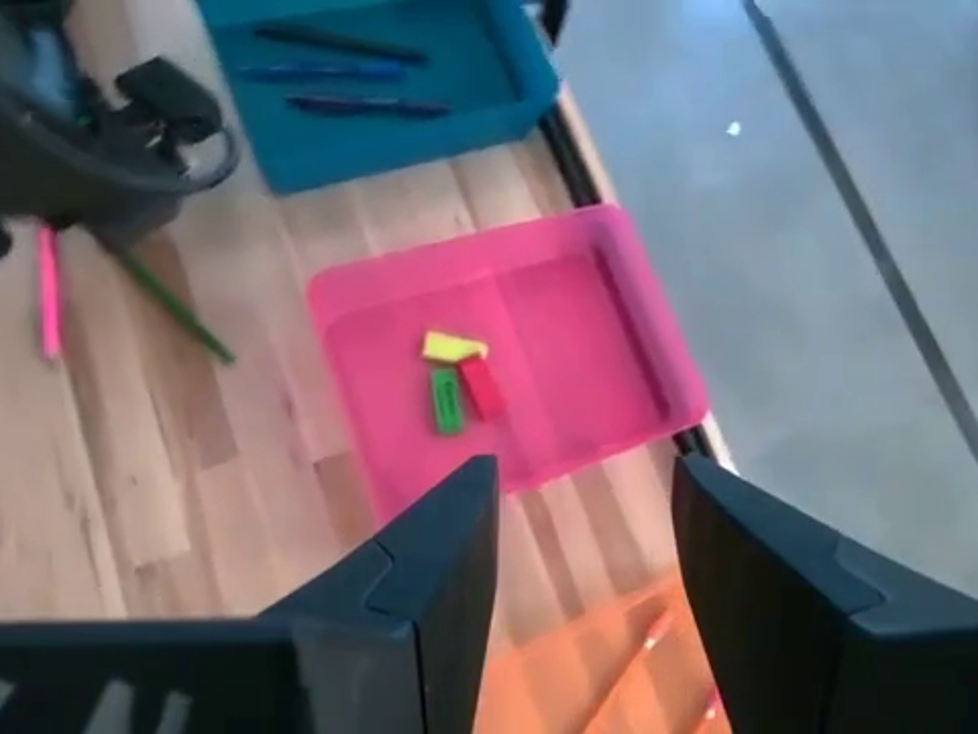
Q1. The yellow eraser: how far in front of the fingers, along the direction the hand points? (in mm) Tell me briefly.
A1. 391 mm ahead.

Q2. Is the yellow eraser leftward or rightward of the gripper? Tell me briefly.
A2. Easy: left.

